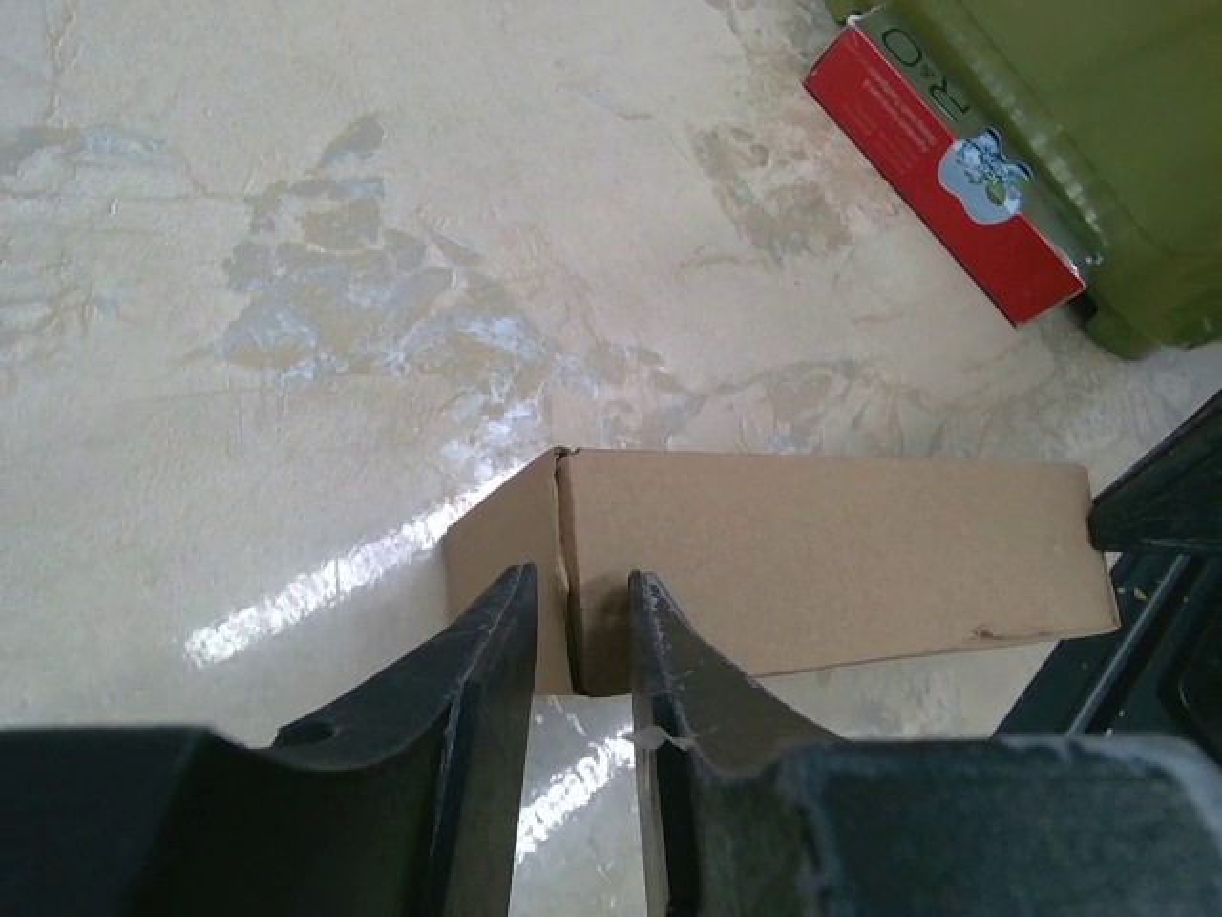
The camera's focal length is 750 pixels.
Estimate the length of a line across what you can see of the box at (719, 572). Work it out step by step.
Physical size ~ 19.9 cm
Endpoints: (447, 572), (1106, 572)
Apparent size = 1106 - 447 = 659 px
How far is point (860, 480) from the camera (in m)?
0.189
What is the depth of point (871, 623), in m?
0.177
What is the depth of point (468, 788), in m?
0.083
